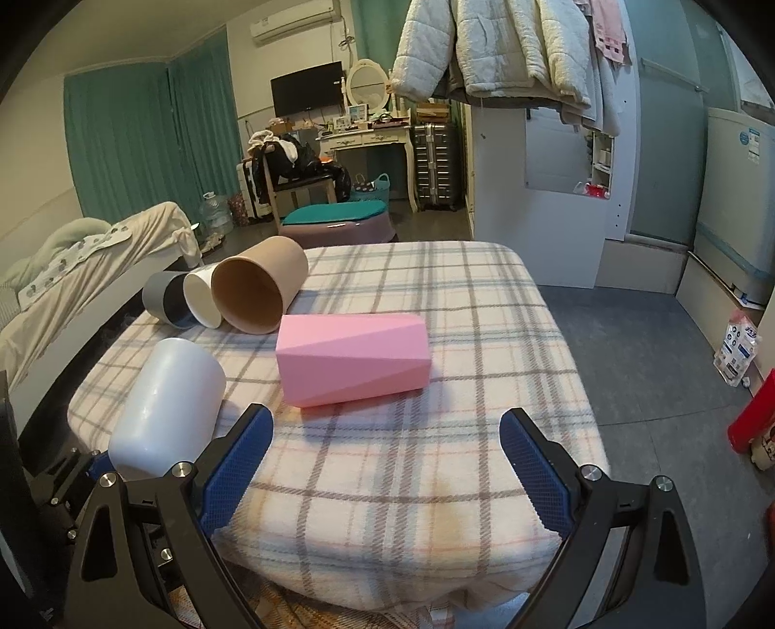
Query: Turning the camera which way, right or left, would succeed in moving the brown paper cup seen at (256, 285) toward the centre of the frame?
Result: left
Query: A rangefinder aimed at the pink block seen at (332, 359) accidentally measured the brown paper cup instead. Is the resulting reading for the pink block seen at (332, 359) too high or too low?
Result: too high
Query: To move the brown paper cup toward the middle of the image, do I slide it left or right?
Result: right
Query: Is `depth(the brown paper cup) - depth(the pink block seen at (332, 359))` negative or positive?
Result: positive
